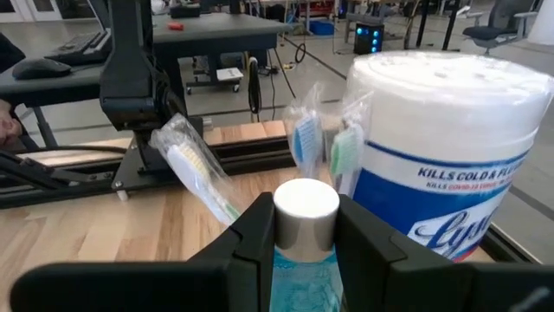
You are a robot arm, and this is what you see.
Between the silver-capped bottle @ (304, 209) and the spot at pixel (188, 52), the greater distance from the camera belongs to the spot at pixel (188, 52).
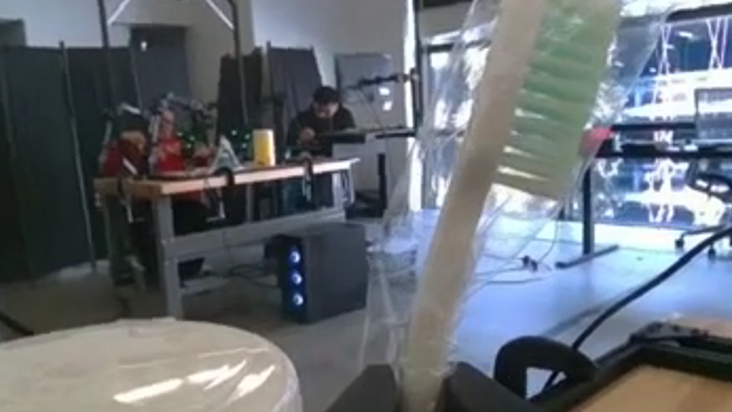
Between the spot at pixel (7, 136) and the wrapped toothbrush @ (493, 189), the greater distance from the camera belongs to the spot at pixel (7, 136).
